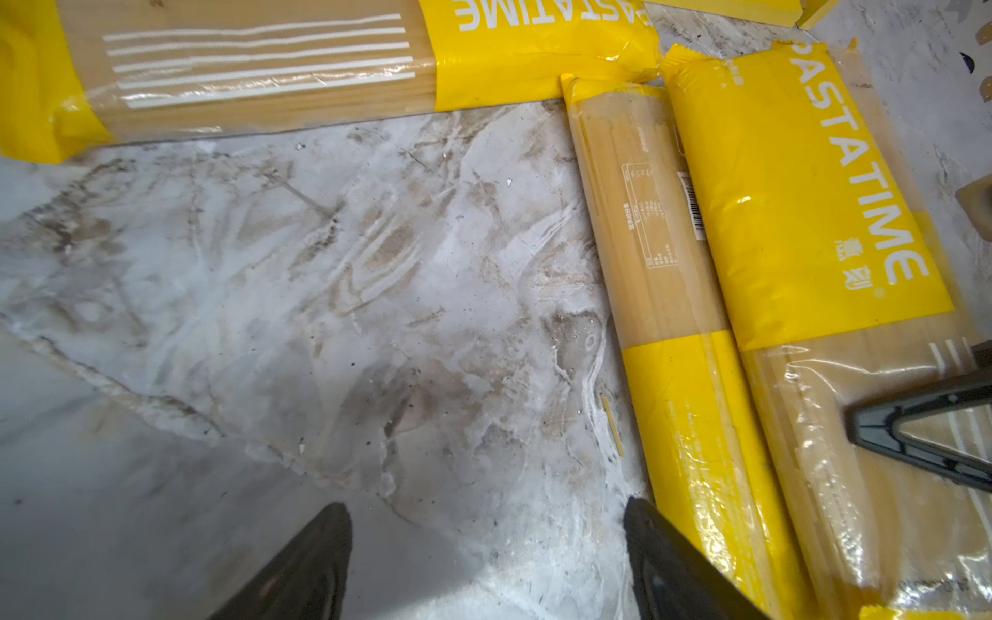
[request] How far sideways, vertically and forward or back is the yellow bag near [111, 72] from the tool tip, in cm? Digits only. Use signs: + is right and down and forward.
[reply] -13, -11, +9
